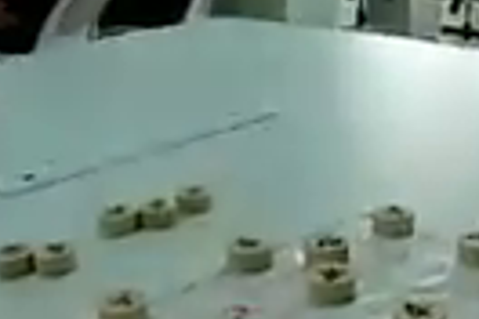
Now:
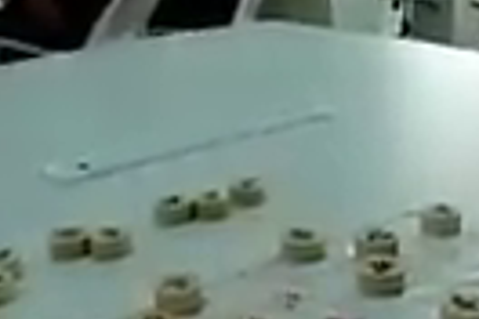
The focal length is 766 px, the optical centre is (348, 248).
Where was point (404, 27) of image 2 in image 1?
[359, 18]
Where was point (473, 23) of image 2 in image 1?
[429, 12]
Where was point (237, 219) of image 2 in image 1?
[184, 228]
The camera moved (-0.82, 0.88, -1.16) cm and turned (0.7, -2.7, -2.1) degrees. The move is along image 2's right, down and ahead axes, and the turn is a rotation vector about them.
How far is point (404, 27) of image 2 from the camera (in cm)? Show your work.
Same point in image 1: (359, 18)
Lens distortion: too large to triangulate
Depth by eye: about 461.6 cm
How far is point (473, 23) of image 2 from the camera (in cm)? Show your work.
Same point in image 1: (429, 12)
Lens distortion: too large to triangulate
Depth by eye: about 461.9 cm
